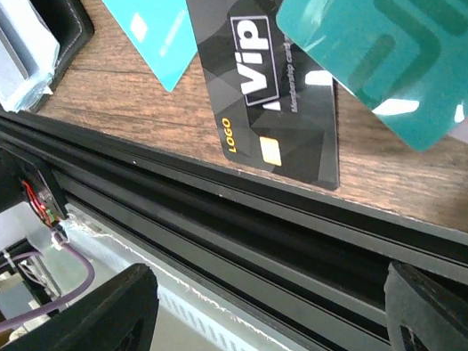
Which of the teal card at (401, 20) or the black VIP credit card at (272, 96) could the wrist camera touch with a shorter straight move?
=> the teal card
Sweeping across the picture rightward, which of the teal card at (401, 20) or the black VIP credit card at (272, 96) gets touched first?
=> the black VIP credit card
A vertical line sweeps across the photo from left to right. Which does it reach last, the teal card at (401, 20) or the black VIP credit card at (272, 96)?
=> the teal card
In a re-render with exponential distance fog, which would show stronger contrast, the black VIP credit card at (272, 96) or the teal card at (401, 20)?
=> the teal card
